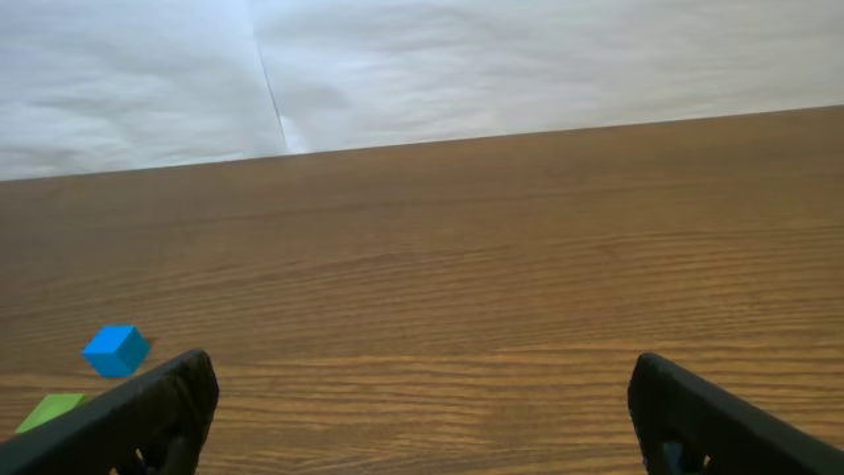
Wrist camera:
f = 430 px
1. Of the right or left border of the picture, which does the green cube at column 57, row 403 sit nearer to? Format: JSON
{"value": "left"}
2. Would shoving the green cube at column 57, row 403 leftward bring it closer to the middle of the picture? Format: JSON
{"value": "no"}
